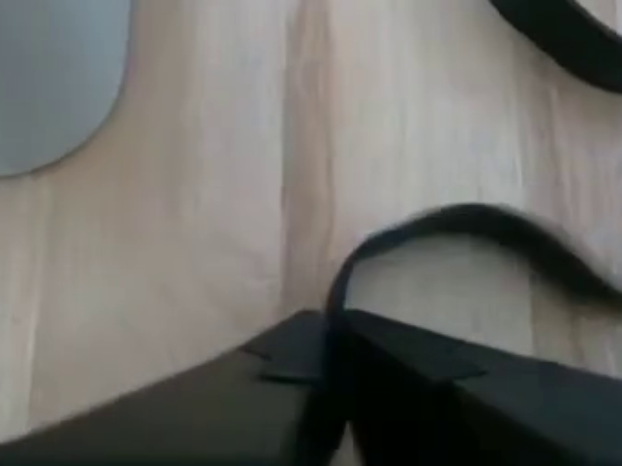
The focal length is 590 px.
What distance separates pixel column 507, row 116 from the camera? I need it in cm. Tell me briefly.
Estimated at 13.0 cm.
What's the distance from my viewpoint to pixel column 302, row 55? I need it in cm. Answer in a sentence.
It's 12.6 cm away.
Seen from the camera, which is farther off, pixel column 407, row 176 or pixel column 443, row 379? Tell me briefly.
Pixel column 407, row 176.
